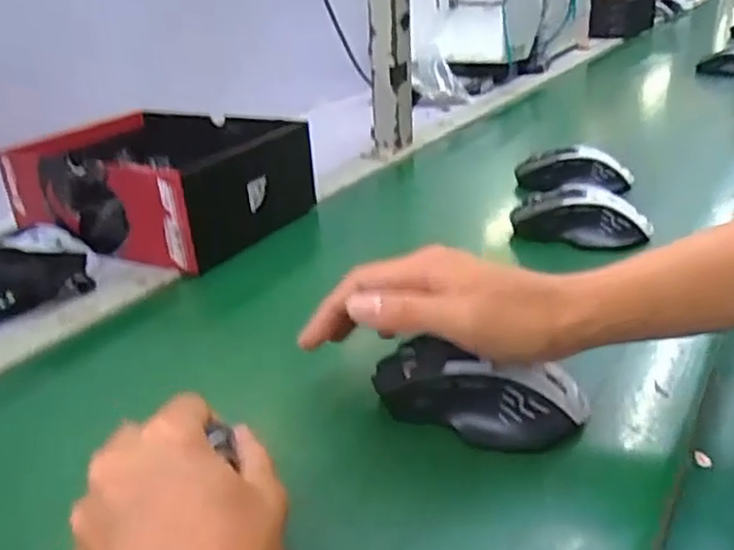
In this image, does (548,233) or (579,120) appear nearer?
(548,233)

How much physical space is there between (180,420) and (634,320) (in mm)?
222

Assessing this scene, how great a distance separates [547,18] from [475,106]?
43.0 cm

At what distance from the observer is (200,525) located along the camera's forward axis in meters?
0.24

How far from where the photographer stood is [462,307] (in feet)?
1.11

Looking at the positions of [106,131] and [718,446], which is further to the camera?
[106,131]

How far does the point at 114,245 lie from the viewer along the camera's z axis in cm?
61.9

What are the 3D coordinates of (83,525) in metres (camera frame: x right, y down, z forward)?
(-0.107, 0.095, 0.261)

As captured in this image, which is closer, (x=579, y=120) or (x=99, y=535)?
(x=99, y=535)

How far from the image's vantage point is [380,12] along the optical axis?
0.81m

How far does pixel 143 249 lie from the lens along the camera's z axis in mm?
600

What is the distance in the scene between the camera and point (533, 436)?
0.35 metres

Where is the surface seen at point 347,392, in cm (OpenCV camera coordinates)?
(-1.2, 7.1, 41.4)

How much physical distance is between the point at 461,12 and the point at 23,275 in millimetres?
1093

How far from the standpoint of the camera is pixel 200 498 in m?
0.25

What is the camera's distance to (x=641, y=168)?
1705 millimetres

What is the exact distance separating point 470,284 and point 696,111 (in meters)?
1.56

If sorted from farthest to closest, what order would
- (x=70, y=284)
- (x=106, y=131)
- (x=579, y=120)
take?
(x=579, y=120), (x=106, y=131), (x=70, y=284)

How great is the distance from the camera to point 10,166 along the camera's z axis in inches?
25.38

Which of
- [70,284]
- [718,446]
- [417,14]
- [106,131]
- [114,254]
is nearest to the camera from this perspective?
[718,446]

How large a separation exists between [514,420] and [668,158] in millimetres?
1564

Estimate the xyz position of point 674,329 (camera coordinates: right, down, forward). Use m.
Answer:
(0.157, 0.028, 0.352)

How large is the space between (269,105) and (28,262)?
689 millimetres
